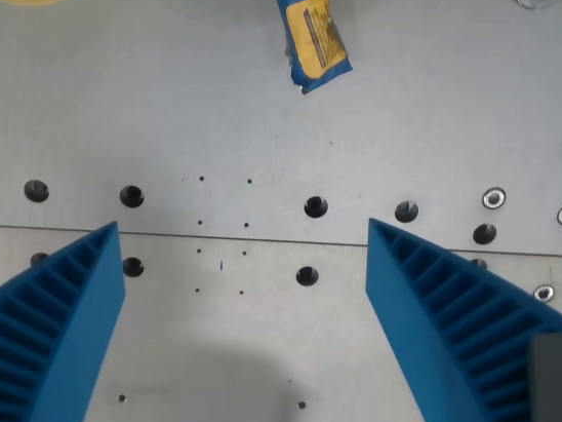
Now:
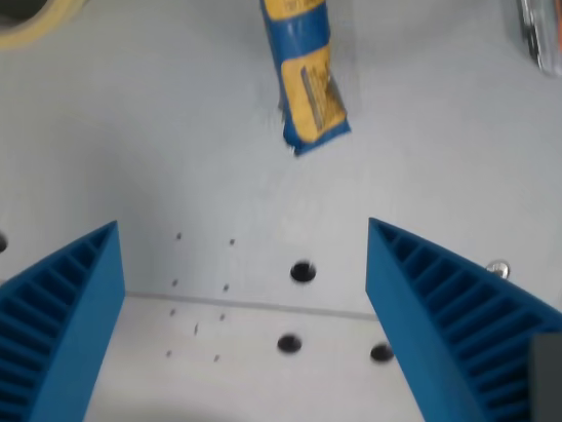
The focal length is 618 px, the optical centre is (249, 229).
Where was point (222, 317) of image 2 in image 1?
[244, 253]
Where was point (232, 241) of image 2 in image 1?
[249, 181]
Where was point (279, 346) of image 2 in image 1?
[297, 279]
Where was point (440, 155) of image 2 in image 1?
[435, 89]
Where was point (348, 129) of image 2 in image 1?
[350, 69]
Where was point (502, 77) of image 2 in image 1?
[486, 12]
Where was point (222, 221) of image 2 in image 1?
[239, 162]
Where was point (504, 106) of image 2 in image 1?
[490, 39]
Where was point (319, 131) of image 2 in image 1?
[323, 69]
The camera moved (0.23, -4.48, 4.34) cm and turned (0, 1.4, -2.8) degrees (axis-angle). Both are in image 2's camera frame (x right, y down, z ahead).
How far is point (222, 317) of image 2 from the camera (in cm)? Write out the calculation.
Same point in image 1: (244, 253)
Lens distortion: small
Corrected for the turn = (244, 253) rotated by (0, -1.4, 2.8) degrees = (228, 252)
Disparity in y = 252 - 317 = -65 px
Pixels from centre = 252 - 229 = 23 px
Depth = (focal length * move down - pixels from centre * move ahead) / disparity = (618 * (-4.48) - 23 * 4.34) / (-65) = (-2768.64 - 99.82) / (-65) = -2868.46 / (-65) = 44.1 cm
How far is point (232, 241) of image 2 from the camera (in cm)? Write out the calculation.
Same point in image 1: (249, 181)
Lens distortion: small
Corrected for the turn = (249, 181) rotated by (0, -1.4, 2.8) degrees = (236, 181)
Disparity in y = 181 - 241 = -60 px
Pixels from centre = 181 - 229 = -48 px
Depth = (focal length * move down - pixels from centre * move ahead) / disparity = (618 * (-4.48) - (-48) * 4.34) / (-60) = (-2768.64 - (-208.32)) / (-60) = -2560.32 / (-60) = 42.7 cm
